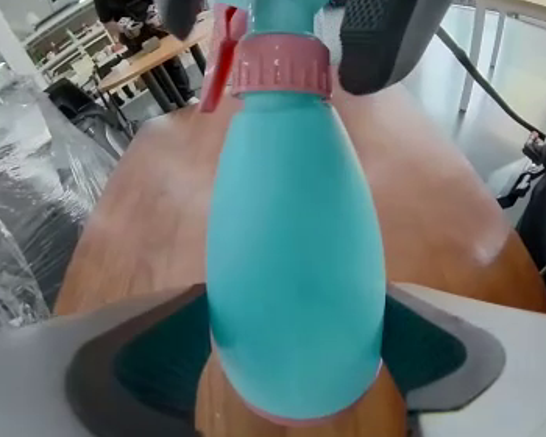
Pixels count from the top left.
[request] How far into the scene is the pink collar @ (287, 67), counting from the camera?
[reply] 0.052 m
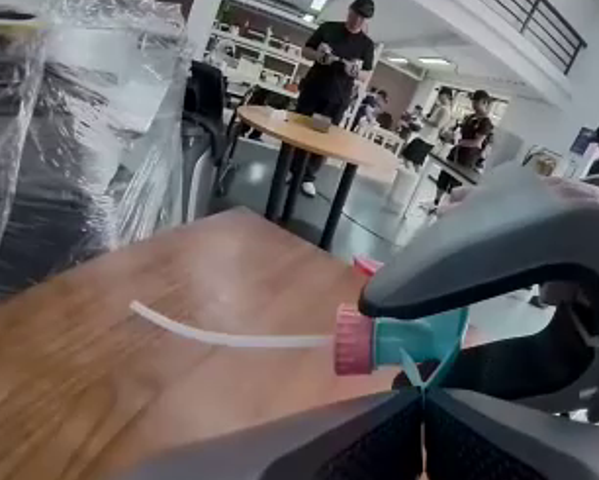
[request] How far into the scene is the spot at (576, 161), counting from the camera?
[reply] 2.904 m
